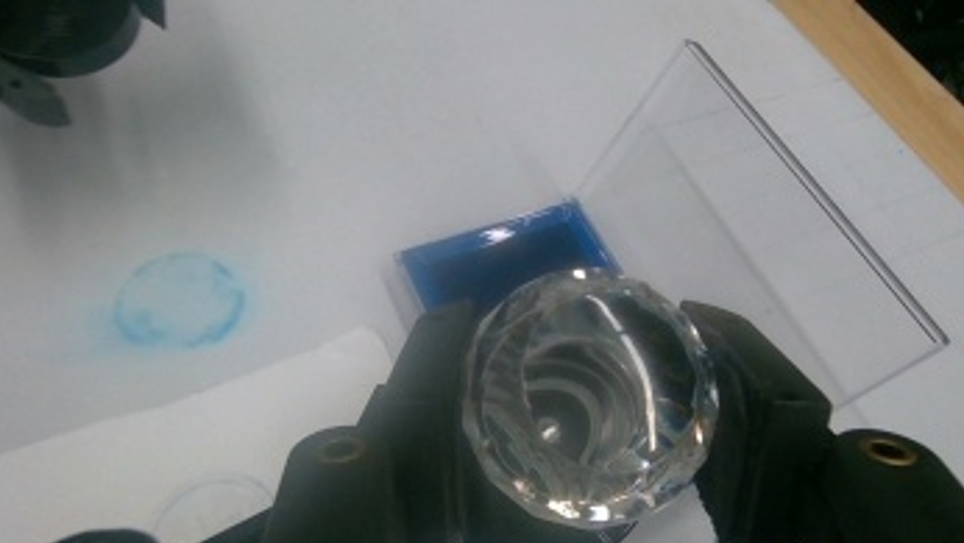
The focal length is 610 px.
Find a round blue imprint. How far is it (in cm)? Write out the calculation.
Pixel: (182, 296)
Edge pixels: (118, 300), (243, 300)
Size in the image = 243 - 118 = 125 px
Physical size ≈ 4.8 cm
Distance from the camera = focal length × physical size / size in the image = 610 × 4.8 / 125 = 23.4 cm
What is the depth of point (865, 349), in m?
0.203
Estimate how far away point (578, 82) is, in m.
0.339
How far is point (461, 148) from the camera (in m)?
0.303
